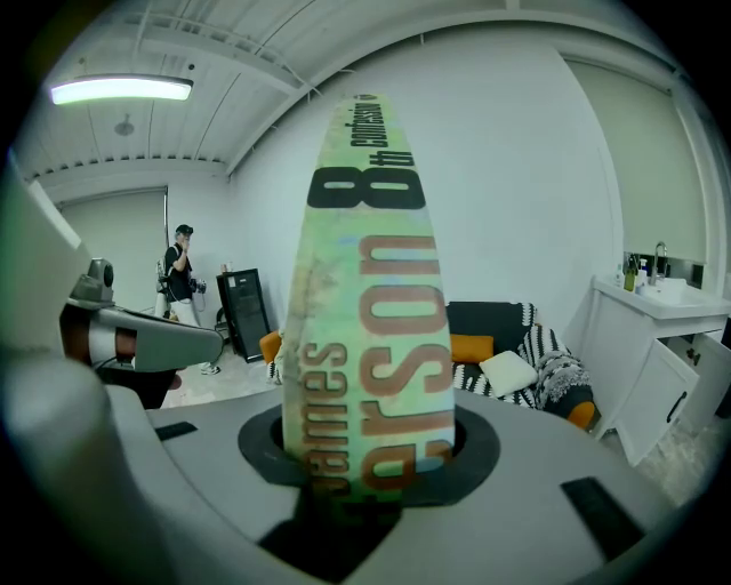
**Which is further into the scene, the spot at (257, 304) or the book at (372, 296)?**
the spot at (257, 304)

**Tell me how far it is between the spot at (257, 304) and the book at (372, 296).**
approximately 210 cm

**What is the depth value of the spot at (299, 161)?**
approximately 140 cm

